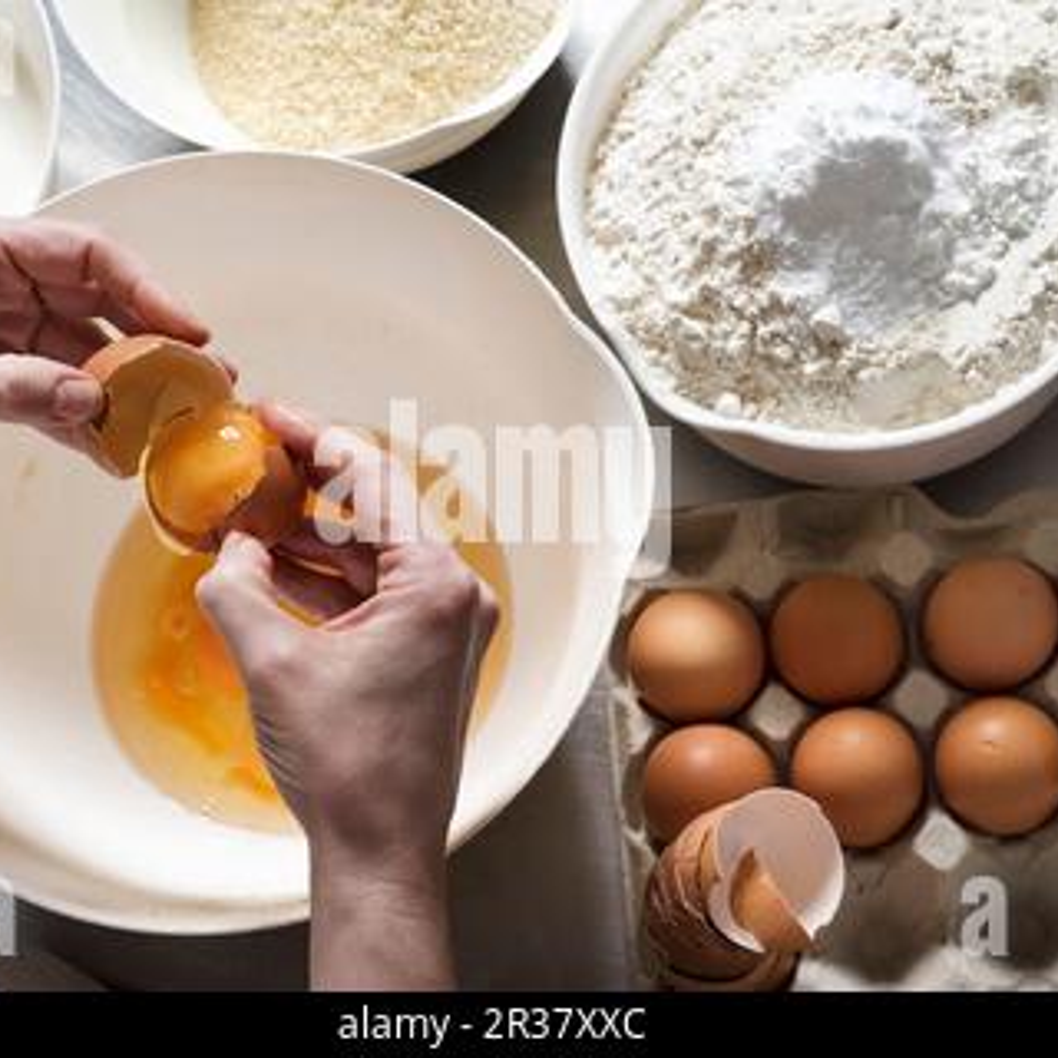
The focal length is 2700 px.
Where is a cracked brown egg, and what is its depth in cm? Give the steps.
Pixel: (193, 447)
Edges: (107, 348), (279, 540)
Span in the image = √((279 - 107)² + (540 - 348)²) = 258 px
Actual span ≈ 7.5 cm
Distance from the camera = focal length · actual span / span in the image = 2700 · 7.5 / 258 = 78.5 cm
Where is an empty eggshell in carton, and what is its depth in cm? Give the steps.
Pixel: (745, 894)
Edges: (666, 980), (818, 808)
Span in the image = √((818 - 666)² + (980 - 808)²) = 230 px
Actual span ≈ 6.6 cm
Distance from the camera = focal length · actual span / span in the image = 2700 · 6.6 / 230 = 77.5 cm
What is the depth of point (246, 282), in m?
0.899
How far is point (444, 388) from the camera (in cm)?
90.0
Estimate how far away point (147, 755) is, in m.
0.891
